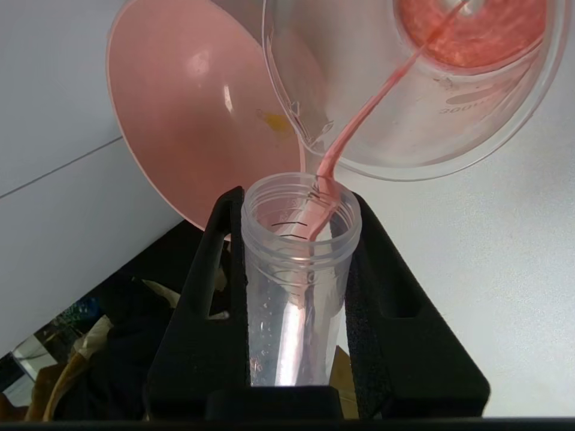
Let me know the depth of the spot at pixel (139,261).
approx. 32.1 in

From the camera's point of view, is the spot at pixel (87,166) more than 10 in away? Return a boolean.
true

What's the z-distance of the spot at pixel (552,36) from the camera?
approx. 6.6 in

